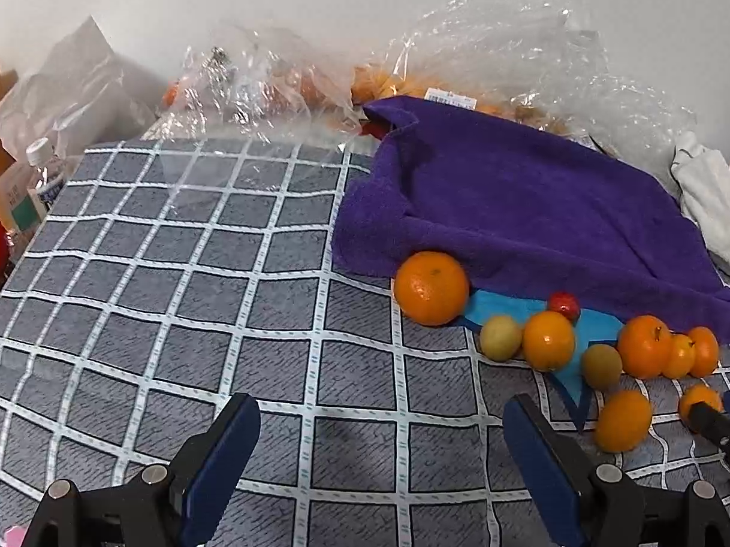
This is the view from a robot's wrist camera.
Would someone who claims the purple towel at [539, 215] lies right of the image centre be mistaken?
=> no
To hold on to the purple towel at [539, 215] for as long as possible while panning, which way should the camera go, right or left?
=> right
